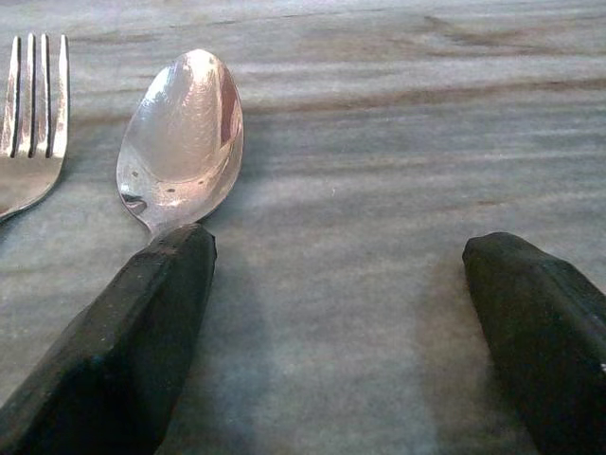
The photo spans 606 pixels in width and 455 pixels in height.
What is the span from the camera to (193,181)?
0.112 metres

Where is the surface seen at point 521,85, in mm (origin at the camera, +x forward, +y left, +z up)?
(157, -92, 57)

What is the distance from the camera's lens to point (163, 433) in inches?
2.69

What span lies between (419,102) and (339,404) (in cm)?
11.7

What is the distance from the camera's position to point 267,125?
0.468 ft

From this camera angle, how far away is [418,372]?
0.084 m

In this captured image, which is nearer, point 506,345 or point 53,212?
point 506,345

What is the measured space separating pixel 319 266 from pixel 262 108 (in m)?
0.077

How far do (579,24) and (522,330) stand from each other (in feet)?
0.640

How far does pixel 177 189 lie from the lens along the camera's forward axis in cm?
11.2

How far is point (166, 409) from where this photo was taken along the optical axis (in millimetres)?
69

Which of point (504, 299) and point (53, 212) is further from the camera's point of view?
point (53, 212)

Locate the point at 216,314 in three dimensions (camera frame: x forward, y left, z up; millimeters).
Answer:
(94, 21, -22)

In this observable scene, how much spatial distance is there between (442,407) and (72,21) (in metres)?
0.254

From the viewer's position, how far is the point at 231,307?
95 mm

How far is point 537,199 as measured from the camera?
0.115 meters

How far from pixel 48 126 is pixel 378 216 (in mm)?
117

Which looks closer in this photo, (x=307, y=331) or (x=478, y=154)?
(x=307, y=331)

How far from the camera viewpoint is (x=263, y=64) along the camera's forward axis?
17.2 centimetres

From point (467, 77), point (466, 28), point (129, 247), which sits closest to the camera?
point (129, 247)

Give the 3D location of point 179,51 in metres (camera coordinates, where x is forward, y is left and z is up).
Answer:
(0.183, 0.059, 0.083)

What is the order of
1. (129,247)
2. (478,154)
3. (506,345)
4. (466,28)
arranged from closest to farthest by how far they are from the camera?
(506,345), (129,247), (478,154), (466,28)

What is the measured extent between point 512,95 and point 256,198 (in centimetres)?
11.4
